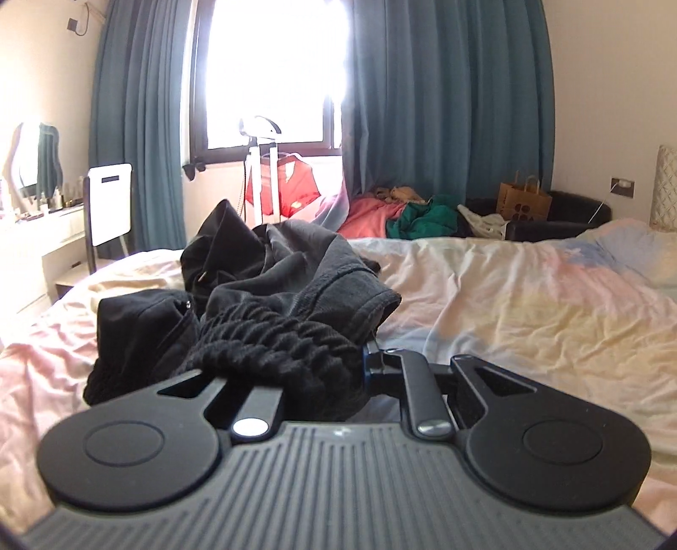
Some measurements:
[INFO] which farther pixel (x=323, y=94) vs pixel (x=299, y=187): pixel (x=323, y=94)
[INFO] 3D distance between pixel (x=349, y=155) and pixel (x=551, y=136): 1.38 m
[INFO] Euclidean pixel (x=598, y=342)–pixel (x=323, y=94): 1.91 m
[INFO] depth reading for pixel (x=598, y=342): 0.40 m
[INFO] farther from camera (pixel (x=118, y=178) vs pixel (x=395, y=67)): pixel (x=395, y=67)
[INFO] range pixel (x=299, y=187) to pixel (x=118, y=178): 0.93 m
[INFO] camera-to-pixel (x=551, y=136) distance: 1.63 m
[INFO] pixel (x=349, y=155) camera range: 1.52 m
